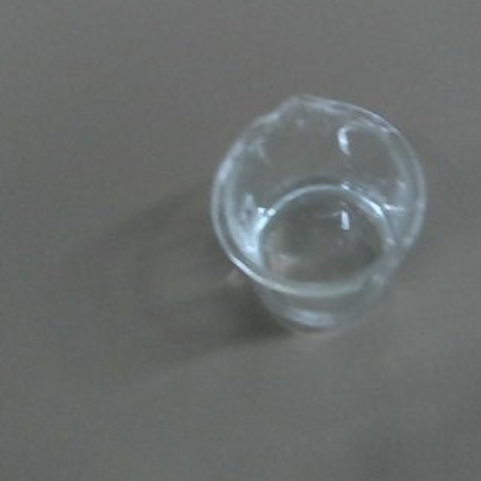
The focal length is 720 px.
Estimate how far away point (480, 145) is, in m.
0.238
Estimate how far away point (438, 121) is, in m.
0.241
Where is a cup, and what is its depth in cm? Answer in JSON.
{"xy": [318, 196], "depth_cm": 23.1}
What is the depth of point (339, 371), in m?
0.212
